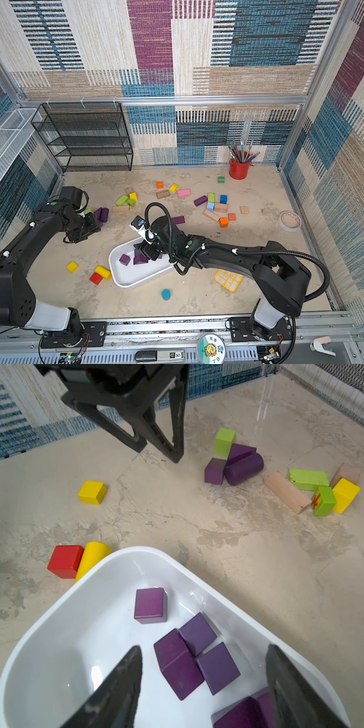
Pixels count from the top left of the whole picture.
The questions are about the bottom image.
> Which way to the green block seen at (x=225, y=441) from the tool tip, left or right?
right
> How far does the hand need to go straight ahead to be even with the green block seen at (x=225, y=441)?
32.3 centimetres
